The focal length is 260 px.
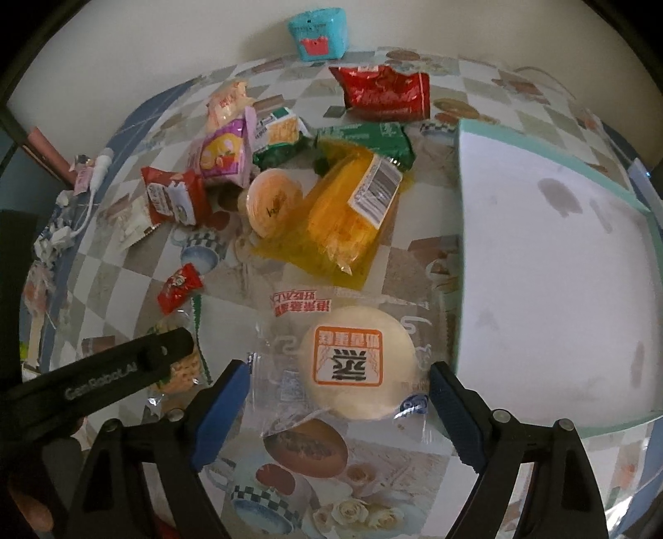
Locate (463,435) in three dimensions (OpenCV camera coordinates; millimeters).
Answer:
(44, 49, 70)

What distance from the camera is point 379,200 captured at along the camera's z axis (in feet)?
0.45

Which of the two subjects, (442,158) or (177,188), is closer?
(177,188)

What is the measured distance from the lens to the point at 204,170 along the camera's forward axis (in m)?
0.17

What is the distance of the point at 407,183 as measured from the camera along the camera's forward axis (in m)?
0.18

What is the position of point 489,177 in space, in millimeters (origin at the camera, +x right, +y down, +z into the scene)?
(126, -95, 167)

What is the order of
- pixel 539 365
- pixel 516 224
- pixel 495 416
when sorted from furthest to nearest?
pixel 516 224, pixel 539 365, pixel 495 416

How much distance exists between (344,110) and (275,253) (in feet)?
0.61

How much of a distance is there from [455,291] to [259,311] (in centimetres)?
12.9

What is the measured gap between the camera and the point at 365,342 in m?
0.11

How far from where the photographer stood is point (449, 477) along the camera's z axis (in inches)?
4.51

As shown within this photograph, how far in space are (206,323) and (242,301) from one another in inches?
1.34

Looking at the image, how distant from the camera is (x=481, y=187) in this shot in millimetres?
165

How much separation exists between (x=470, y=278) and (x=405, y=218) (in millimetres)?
61

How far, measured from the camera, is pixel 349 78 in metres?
0.16

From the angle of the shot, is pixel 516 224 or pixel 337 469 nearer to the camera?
pixel 337 469

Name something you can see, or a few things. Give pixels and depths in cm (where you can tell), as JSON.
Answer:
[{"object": "red bag", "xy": [385, 93], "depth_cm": 16.1}, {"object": "yellow bag", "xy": [352, 211], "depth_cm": 13.0}, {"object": "clear wrapper", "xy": [357, 360]}, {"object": "green bag", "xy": [368, 138], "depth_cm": 16.9}, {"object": "teal box", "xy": [316, 35]}]

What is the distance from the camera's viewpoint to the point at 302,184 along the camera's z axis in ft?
0.63
